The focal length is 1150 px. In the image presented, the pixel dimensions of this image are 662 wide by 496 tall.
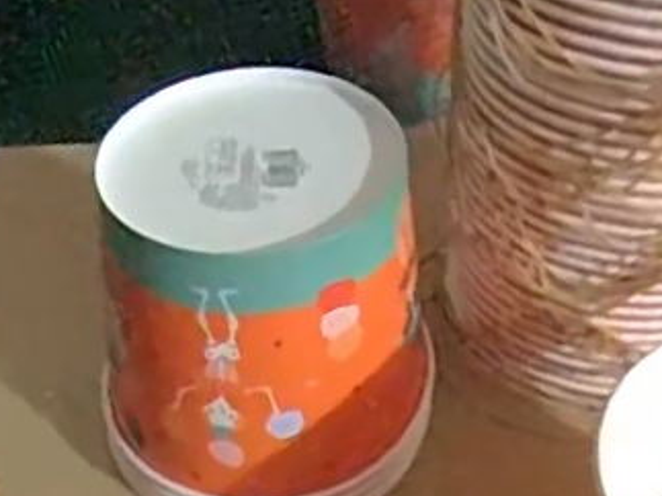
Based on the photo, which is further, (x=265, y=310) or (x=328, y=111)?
(x=328, y=111)

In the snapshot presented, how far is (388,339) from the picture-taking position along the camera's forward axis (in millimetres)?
495

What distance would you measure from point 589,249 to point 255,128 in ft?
0.514

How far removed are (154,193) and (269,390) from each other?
0.093 m

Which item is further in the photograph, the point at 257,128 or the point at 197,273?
the point at 257,128

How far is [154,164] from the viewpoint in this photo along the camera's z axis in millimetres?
482

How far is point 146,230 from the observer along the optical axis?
1.453ft

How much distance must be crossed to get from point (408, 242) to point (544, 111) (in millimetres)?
78

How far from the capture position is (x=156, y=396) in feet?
1.593

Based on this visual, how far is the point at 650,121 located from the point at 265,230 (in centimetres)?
15.9

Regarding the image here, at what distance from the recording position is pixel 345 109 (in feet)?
1.678

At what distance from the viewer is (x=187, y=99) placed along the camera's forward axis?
1.686ft

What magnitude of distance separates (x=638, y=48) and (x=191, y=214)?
18.5cm

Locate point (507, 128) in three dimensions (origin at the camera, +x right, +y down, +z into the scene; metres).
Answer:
(0.076, -0.052, 0.504)

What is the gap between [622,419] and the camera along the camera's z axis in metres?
0.392

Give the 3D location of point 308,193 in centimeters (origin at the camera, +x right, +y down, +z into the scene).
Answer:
(-0.9, -2.2, 47.1)

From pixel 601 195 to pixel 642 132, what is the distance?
35mm

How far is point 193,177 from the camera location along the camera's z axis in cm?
47.9

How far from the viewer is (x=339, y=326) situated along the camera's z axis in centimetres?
46.2

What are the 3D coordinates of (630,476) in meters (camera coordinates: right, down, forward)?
(0.098, 0.075, 0.380)

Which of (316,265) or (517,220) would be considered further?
(517,220)
